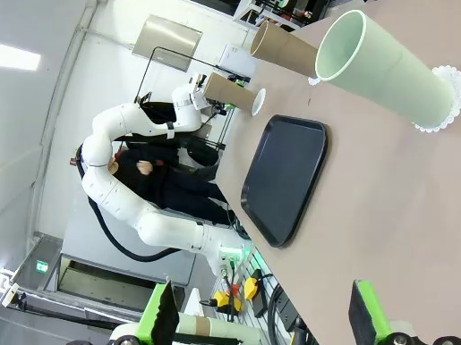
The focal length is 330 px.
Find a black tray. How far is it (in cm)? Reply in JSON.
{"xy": [290, 155], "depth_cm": 70.9}
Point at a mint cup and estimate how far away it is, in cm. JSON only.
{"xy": [362, 59], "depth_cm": 27.6}
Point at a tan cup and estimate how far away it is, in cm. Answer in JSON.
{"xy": [274, 46], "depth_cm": 61.3}
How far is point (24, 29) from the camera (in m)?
2.08
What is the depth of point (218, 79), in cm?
100.9
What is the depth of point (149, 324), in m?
0.11
